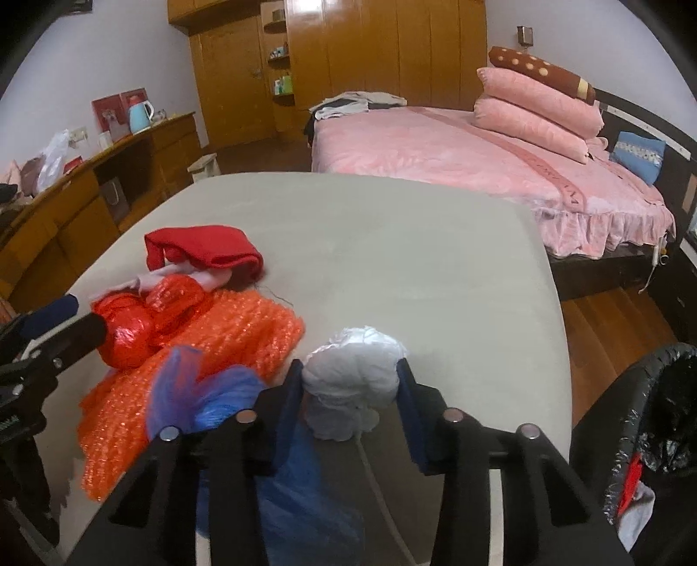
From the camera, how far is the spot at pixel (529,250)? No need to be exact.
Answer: 9in
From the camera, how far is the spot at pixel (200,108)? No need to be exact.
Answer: 99in
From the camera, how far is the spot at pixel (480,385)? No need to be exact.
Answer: 5in
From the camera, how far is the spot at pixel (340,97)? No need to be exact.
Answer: 54in
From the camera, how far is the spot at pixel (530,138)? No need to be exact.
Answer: 32in
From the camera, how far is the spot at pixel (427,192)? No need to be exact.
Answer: 12in
